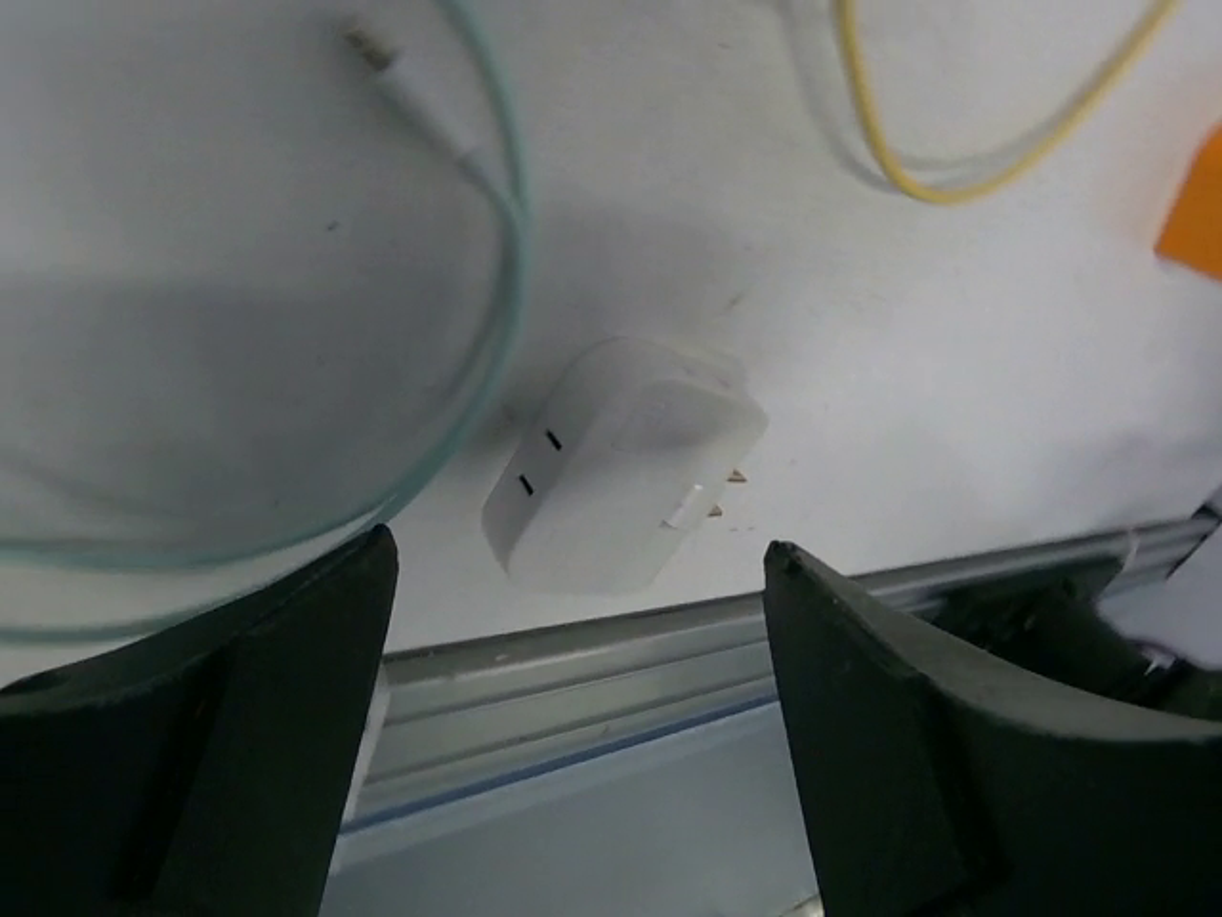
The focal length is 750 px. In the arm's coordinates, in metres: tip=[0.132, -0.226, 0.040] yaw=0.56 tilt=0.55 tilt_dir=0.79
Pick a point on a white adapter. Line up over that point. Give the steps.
White adapter: pixel (642, 430)
Where the gripper would land: (529, 482)
Error right in the image ≈ 0.026 m
Error up in the image ≈ 0.007 m
Image right, in the arm's axes = (cos(yaw), sin(yaw)) = (cos(0.56), sin(0.56)) = (0.847, 0.531)
Image up, in the arm's axes = (-sin(yaw), cos(yaw)) = (-0.531, 0.847)
Move = error right × image right + error up × image up = 0.026 × (0.847, 0.531) + 0.007 × (-0.531, 0.847) = (0.018, 0.020) m
Goal = tip + move = (0.132, -0.226) + (0.018, 0.020) = (0.150, -0.206) m
Length of the move = √(0.018² + 0.020²) = 0.027 m
Lined up before the move (within 0.02 m)? 0.027 ≥ 0.02, so no
